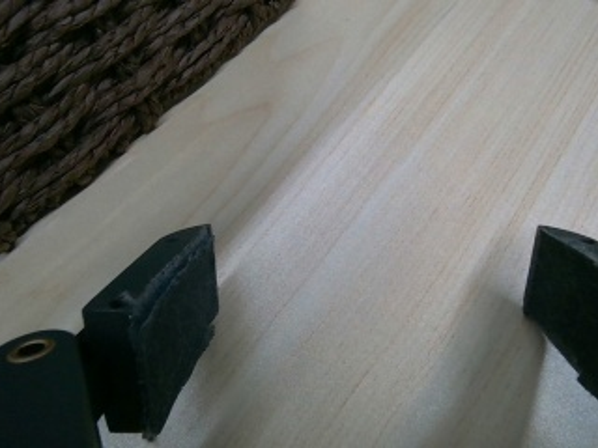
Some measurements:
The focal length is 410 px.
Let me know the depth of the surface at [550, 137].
Roughly 123mm.
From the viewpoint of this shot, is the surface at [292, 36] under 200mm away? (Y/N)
Y.
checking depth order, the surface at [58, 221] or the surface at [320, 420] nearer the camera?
The surface at [320, 420].
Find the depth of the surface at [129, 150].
Roughly 131mm.
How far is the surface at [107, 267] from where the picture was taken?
Roughly 113mm.
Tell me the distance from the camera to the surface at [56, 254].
Roughly 116mm.
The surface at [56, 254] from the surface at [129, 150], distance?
Roughly 37mm.
